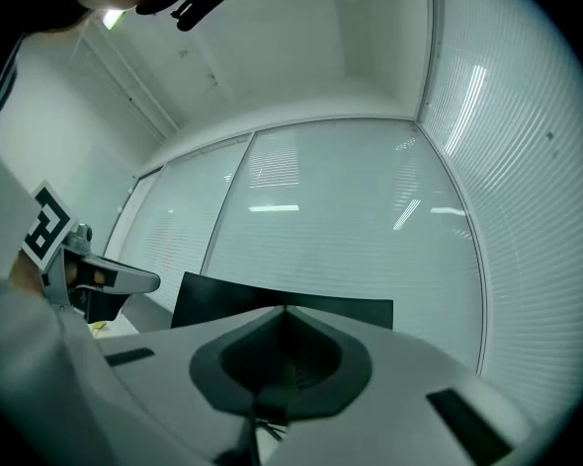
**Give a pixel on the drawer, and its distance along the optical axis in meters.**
Not in frame

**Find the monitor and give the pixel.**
264,302

